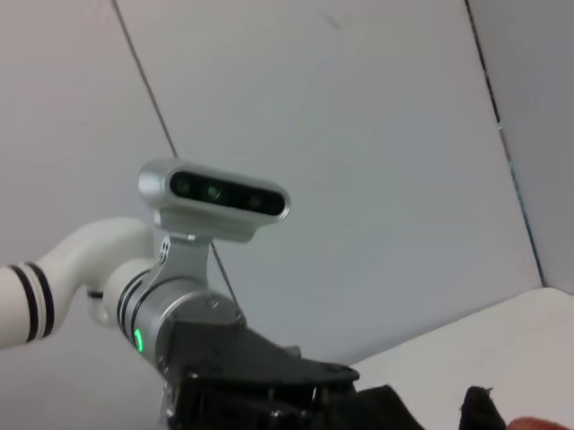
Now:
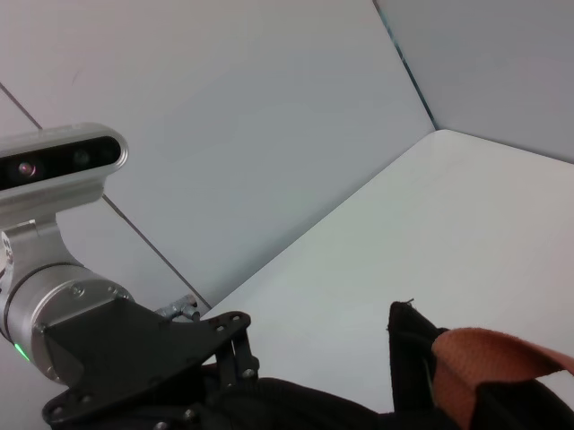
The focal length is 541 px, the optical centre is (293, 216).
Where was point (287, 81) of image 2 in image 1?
[406, 205]
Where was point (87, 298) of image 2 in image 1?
[216, 312]
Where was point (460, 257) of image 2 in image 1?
[553, 411]
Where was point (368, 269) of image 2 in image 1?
[450, 401]
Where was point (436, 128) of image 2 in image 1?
[544, 285]
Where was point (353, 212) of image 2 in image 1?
[444, 345]
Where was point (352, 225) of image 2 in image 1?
[441, 356]
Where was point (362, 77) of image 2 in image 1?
[479, 219]
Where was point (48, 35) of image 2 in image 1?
[219, 121]
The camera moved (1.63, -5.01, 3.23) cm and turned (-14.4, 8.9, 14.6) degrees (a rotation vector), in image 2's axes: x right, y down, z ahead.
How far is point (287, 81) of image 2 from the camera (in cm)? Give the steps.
Same point in image 1: (406, 205)
Lens distortion: small
Without the rotation = (406, 205) rotated by (14.4, -8.9, -14.6) degrees = (300, 50)
Parallax in y = 50 - 81 = -31 px
Pixels from centre = 50 - 216 = -166 px
Depth = (focal length × move down - pixels from centre × move ahead) / parallax = (541 × (-5.01) - (-166) × 3.23) / (-31) = (-2710.41 - (-536.18)) / (-31) = -2174.23 / (-31) = 70.1 cm
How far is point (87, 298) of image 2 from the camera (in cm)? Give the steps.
Same point in image 1: (216, 312)
Lens distortion: small
Without the rotation = (216, 312) rotated by (14.4, -8.9, -14.6) degrees = (140, 204)
Parallax in y = 204 - 298 = -94 px
Pixels from centre = 204 - 216 = -12 px
Depth = (focal length × move down - pixels from centre × move ahead) / parallax = (541 × (-5.01) - (-12) × 3.23) / (-94) = (-2710.41 - (-38.76)) / (-94) = -2671.65 / (-94) = 28.4 cm
